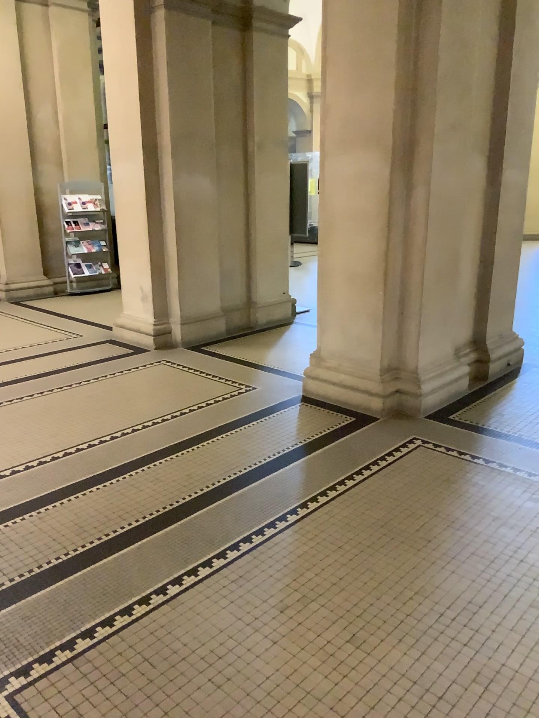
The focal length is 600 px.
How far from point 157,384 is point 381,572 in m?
2.76

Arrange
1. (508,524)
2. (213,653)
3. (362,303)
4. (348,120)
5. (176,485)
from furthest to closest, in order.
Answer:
(362,303) → (348,120) → (176,485) → (508,524) → (213,653)

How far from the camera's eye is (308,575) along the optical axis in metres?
2.43

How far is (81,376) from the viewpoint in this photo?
16.2 ft

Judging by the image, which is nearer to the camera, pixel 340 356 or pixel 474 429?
pixel 474 429

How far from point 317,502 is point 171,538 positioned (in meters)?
0.75

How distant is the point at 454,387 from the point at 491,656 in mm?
2604

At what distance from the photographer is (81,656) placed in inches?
79.0

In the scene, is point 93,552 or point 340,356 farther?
point 340,356

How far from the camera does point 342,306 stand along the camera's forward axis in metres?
4.23

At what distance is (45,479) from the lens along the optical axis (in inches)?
127

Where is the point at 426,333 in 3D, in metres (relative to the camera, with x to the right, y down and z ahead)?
(1.11, -0.12, 4.19)

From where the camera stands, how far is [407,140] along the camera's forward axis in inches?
151

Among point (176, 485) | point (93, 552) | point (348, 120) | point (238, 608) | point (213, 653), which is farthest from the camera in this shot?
point (348, 120)

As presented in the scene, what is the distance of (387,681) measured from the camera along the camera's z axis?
1.90 m

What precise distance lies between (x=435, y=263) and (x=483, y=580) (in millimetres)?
2355

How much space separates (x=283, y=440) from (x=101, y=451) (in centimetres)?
111

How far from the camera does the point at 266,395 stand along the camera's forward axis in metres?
4.53

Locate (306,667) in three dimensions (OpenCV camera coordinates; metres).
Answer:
(0.12, 1.04, 1.96)

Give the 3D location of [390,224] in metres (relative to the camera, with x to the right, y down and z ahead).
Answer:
(0.81, -0.84, 3.97)

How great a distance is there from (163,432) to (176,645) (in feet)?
6.29

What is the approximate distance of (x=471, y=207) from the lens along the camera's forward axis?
420 centimetres

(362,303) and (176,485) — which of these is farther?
(362,303)
